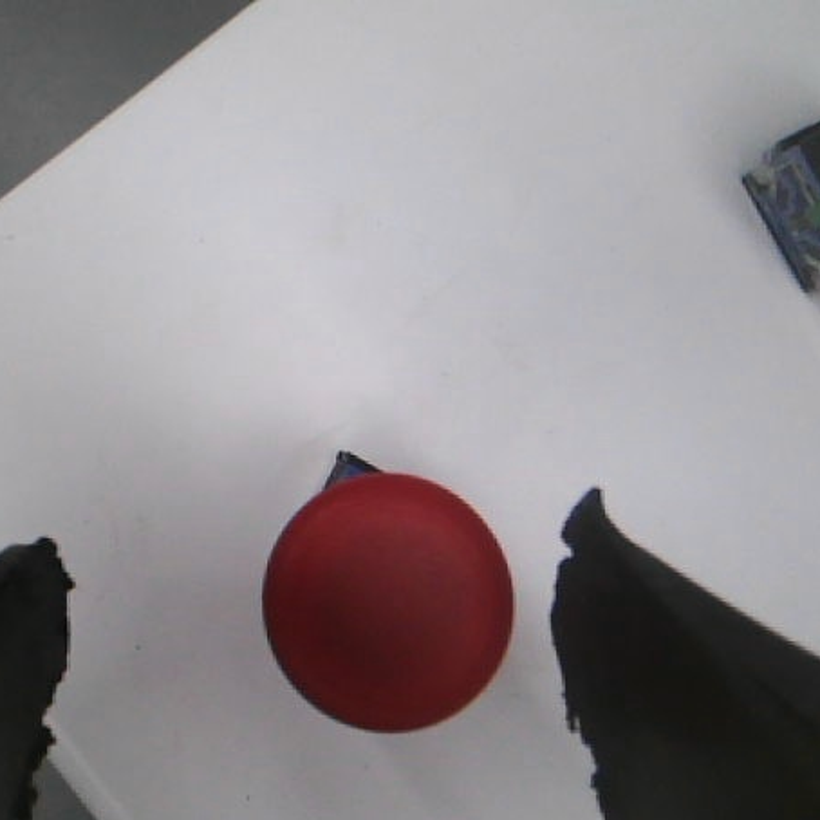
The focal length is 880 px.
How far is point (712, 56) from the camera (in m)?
0.220
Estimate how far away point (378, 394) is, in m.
0.211
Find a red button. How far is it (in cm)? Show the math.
Pixel: (389, 582)
Edge pixels: (388, 474), (388, 730)
Span in pixels = 730 - 474 = 256 px
Real span ≈ 3.8 cm
Depth = focal length × real span / span in pixels = 880 × 3.8 / 256 = 13.1 cm
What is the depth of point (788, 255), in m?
0.216
